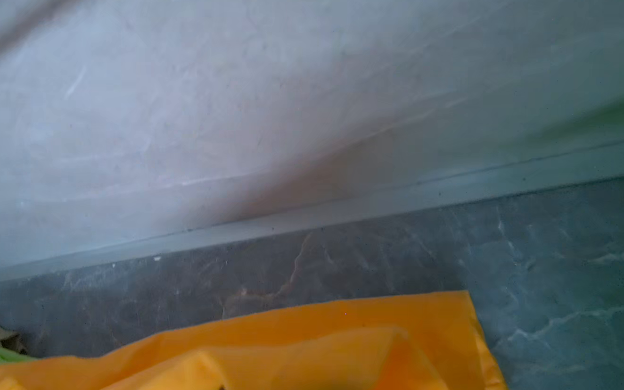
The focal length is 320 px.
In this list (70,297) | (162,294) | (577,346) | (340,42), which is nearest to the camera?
(340,42)

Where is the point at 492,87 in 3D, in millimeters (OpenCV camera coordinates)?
(84, -48, 185)

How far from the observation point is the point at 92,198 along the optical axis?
23.6 cm

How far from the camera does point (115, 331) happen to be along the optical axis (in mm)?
285

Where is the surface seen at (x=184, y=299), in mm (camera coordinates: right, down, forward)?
(-122, 94, 279)

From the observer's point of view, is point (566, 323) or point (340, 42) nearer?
point (340, 42)

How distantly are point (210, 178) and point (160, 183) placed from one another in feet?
0.131

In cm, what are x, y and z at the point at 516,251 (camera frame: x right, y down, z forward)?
(12.5, 3.5, 23.5)

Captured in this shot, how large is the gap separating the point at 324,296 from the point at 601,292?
15.6 centimetres

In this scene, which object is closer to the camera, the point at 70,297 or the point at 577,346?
the point at 577,346

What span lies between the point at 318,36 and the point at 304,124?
0.180 feet

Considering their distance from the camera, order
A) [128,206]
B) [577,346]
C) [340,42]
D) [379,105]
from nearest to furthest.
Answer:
[340,42]
[379,105]
[577,346]
[128,206]

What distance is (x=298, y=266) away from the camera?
0.868ft

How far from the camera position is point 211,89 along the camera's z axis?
15.3 centimetres

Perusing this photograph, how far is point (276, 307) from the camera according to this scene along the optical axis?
10.11 inches

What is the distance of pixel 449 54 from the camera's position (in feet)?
0.529

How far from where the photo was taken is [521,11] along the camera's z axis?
0.486ft

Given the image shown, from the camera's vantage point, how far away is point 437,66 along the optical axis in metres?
0.166

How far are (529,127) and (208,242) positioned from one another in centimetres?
24.7

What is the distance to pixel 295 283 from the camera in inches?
10.23

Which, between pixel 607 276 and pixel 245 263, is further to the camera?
pixel 245 263

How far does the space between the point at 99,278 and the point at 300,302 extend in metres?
0.239

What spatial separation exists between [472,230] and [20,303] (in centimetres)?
50.6
